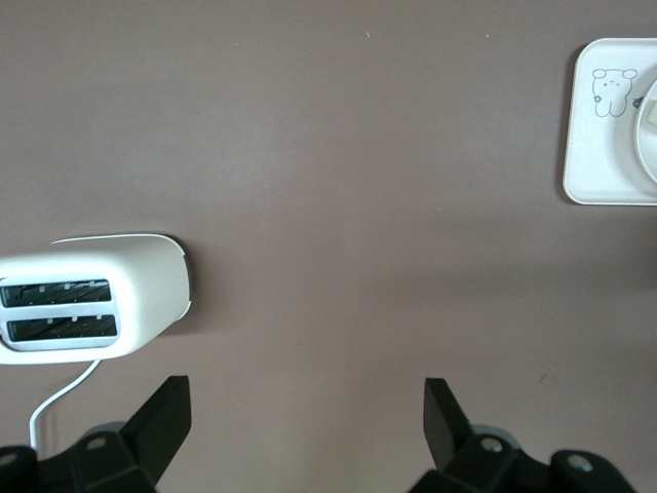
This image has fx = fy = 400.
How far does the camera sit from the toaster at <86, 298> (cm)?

Its depth is about 47.0 centimetres.

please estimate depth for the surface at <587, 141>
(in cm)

It's roughly 55.9 centimetres from the lens.

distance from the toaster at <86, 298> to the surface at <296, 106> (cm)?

Just about 36.7 centimetres.

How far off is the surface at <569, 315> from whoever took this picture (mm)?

I'd say 603 millimetres.

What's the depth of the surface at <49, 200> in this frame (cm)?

The camera is 58.9 centimetres from the surface at <49, 200>.

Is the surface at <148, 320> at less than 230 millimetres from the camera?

No

